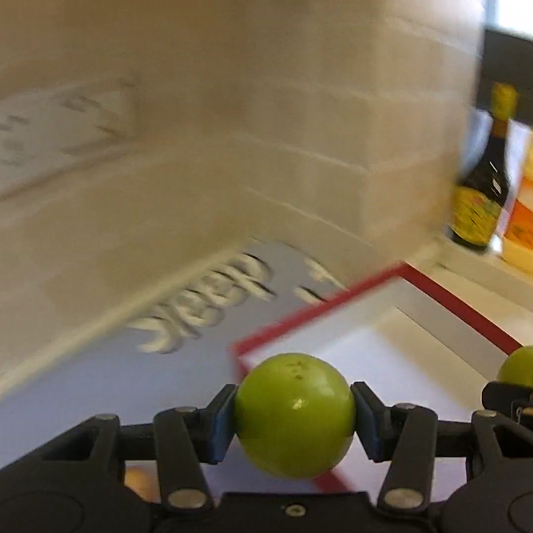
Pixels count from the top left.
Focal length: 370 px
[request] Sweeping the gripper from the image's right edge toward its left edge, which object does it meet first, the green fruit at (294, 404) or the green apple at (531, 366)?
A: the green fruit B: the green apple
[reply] B
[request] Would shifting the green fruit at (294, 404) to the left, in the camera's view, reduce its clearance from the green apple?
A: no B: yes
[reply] A
